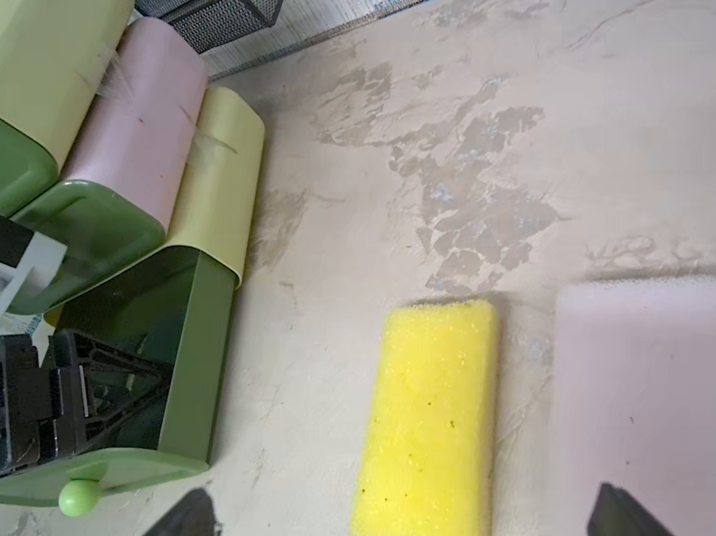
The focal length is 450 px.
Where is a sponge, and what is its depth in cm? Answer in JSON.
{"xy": [422, 497], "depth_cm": 21.7}
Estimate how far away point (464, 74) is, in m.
0.39
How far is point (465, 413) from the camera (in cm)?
22.7
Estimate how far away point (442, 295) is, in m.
0.29
